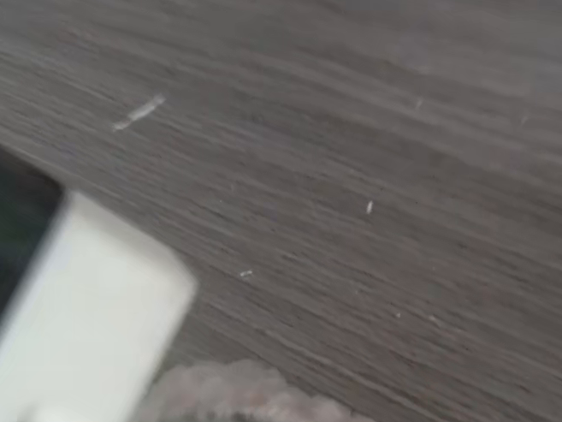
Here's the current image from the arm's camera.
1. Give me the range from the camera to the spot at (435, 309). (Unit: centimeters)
About 14.3 centimetres.
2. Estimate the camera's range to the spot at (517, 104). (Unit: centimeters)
About 13.5 centimetres.
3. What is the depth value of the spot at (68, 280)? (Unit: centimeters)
About 6.9 centimetres.
